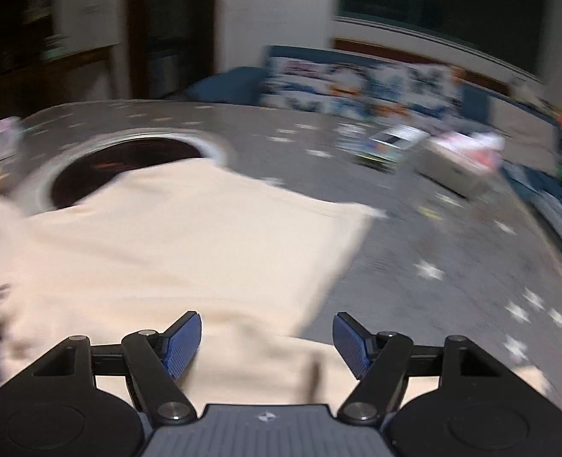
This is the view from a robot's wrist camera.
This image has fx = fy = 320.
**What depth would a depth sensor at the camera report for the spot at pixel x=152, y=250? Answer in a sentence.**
The image puts the spot at pixel x=152, y=250 at a depth of 10 inches.

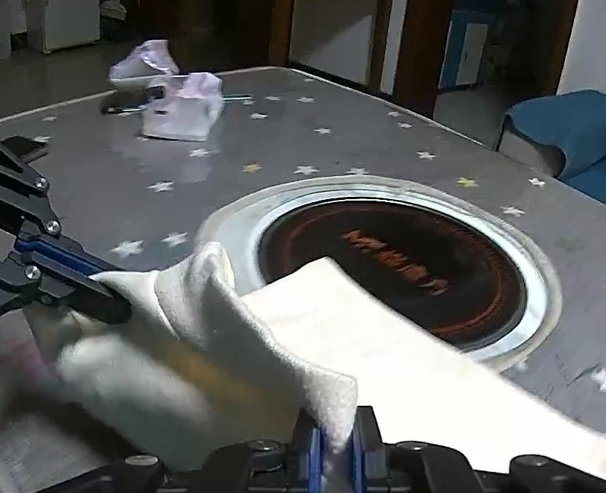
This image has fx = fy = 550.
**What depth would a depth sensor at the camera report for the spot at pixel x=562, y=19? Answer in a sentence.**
The image puts the spot at pixel x=562, y=19 at a depth of 80 inches.

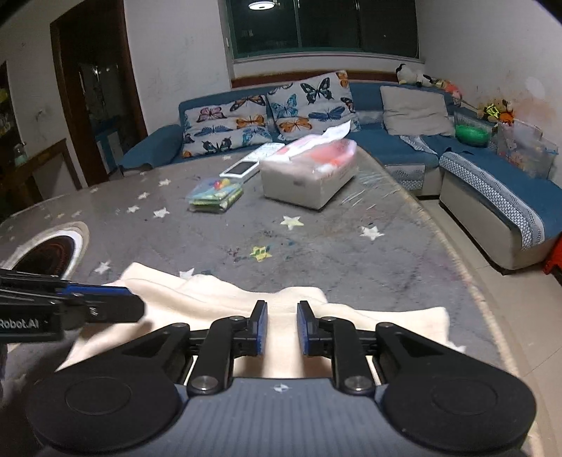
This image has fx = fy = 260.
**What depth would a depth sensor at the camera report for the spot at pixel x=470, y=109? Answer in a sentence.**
The image puts the spot at pixel x=470, y=109 at a depth of 62 inches.

